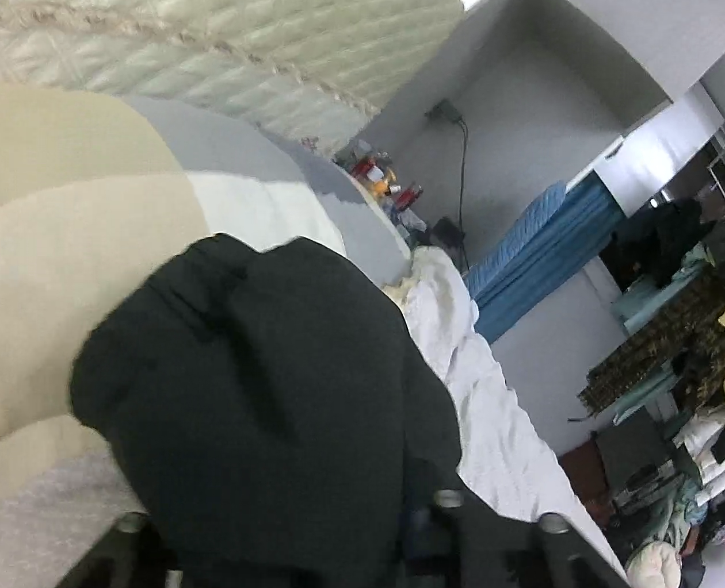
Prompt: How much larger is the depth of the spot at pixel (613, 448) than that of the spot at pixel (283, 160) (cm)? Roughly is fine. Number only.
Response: 134

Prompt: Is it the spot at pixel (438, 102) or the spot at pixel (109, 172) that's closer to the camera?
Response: spot at pixel (109, 172)

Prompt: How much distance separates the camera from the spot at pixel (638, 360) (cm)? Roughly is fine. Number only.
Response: 101

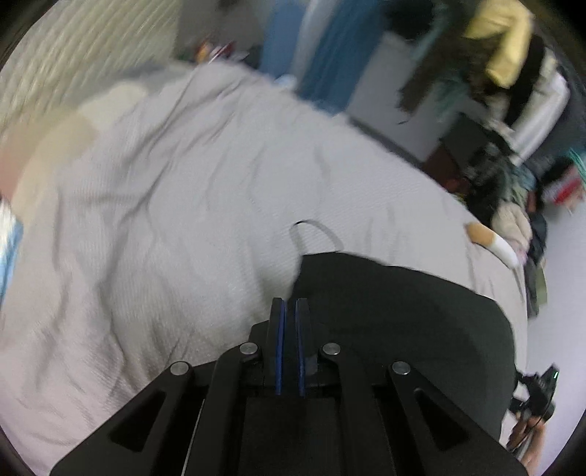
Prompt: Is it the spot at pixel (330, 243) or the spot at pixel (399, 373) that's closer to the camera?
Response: spot at pixel (399, 373)

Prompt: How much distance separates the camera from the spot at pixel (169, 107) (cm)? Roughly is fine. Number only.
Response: 35

